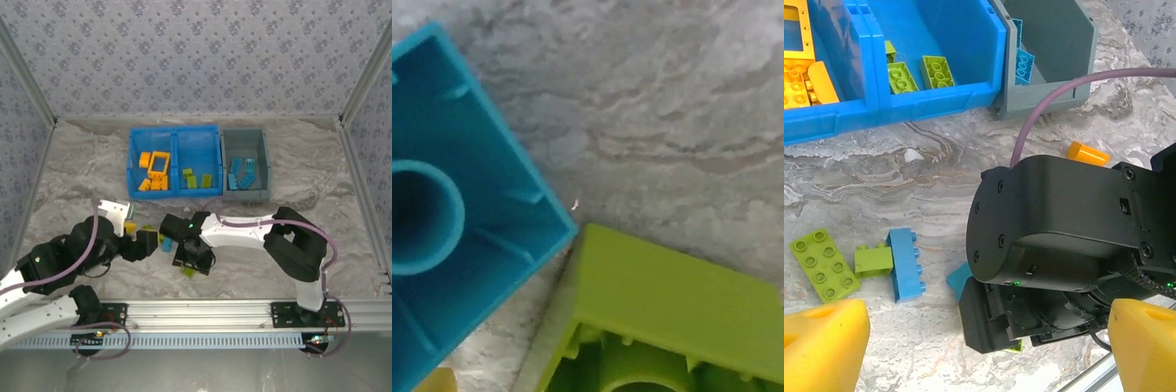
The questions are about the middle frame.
<question>Do you know how far the fingertips are from the overturned green brick at pixel (x=652, y=340)? I need it in centimetres. Roughly is fine. Answer in JSON.</question>
<answer>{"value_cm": 4}</answer>
